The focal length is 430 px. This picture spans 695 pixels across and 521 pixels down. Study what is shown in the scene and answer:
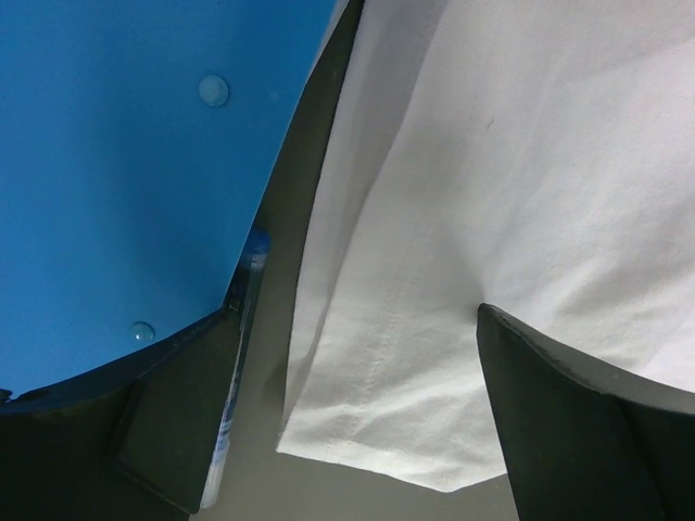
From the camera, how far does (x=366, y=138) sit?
13.0 cm

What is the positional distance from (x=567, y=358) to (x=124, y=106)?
0.416 ft

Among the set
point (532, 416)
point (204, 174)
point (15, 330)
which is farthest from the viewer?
point (15, 330)

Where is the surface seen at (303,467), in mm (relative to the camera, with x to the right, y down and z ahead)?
(-24, 100, 204)

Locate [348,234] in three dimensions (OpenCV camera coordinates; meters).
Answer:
(-0.002, -0.009, 0.146)

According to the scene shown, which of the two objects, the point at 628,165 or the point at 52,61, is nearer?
the point at 52,61

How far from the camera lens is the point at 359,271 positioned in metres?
0.151

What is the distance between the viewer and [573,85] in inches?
4.71

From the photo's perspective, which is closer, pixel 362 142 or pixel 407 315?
pixel 362 142

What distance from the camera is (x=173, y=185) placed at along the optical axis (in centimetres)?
12.3

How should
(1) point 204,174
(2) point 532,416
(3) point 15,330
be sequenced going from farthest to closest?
1. (3) point 15,330
2. (1) point 204,174
3. (2) point 532,416

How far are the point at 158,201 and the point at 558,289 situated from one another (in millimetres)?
144

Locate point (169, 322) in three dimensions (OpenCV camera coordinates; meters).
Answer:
(-0.063, 0.021, 0.146)

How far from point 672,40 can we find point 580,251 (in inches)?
2.71

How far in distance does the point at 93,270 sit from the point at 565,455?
141 millimetres

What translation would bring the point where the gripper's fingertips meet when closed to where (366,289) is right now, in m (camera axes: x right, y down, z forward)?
(0.004, -0.009, 0.005)

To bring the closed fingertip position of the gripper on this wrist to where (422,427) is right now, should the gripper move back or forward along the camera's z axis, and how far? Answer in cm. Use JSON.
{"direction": "forward", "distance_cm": 3.6}

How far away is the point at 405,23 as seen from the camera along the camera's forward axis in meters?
0.116

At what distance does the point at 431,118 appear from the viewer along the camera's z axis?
0.418 ft

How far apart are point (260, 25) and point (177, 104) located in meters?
0.030

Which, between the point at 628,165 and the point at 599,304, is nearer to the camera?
the point at 628,165

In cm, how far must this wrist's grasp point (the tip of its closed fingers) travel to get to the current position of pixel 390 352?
2.9

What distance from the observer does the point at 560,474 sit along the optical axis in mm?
86

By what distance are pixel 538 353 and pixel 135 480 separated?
8.9 cm

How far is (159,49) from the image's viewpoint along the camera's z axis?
0.106 m

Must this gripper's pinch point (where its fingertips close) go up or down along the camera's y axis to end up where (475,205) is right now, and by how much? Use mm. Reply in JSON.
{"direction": "up", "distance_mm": 38}

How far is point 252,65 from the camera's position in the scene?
0.108 meters
